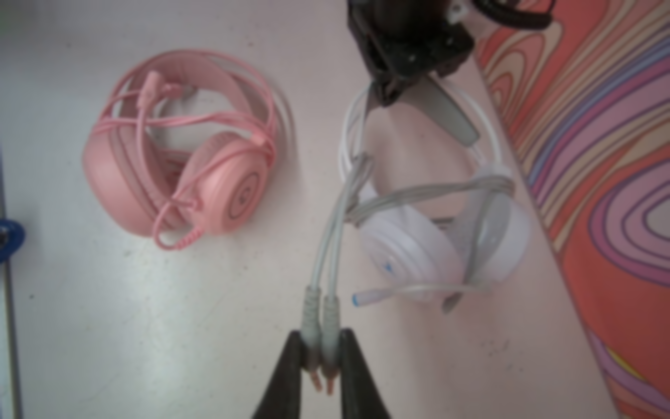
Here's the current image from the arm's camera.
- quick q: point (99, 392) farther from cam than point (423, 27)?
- yes
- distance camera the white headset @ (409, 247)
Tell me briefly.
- Depth: 17.7 centimeters.
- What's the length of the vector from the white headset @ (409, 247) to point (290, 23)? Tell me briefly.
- Looks like 37.9 centimeters.
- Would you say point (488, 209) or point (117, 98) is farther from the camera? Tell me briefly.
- Point (117, 98), I'd say.
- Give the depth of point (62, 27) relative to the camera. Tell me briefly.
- Approximately 29.7 centimeters.
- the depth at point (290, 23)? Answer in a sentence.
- The depth is 37.3 centimeters.
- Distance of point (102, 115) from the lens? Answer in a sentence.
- Point (102, 115) sits about 23.6 centimeters away.
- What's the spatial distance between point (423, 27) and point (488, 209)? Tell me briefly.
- Estimated: 15.1 centimeters.
